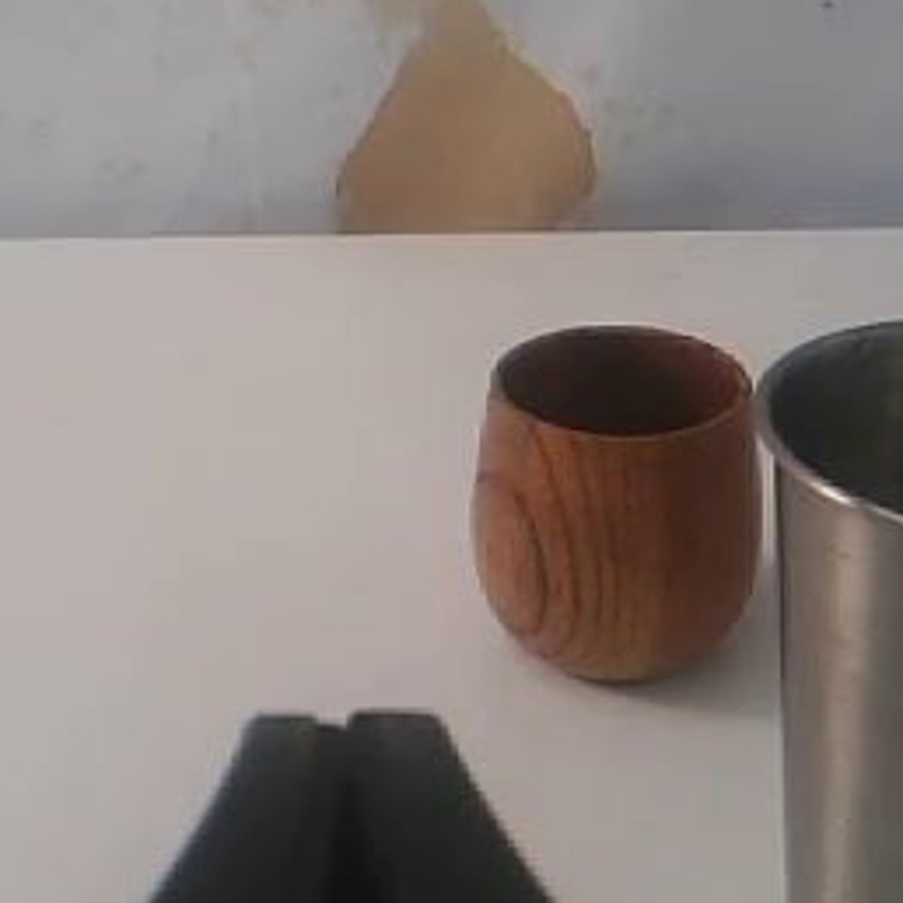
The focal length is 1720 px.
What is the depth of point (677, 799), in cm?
40.5
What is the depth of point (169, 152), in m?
0.745
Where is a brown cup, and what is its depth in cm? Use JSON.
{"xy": [617, 498], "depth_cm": 40.6}
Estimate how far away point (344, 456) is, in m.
0.560
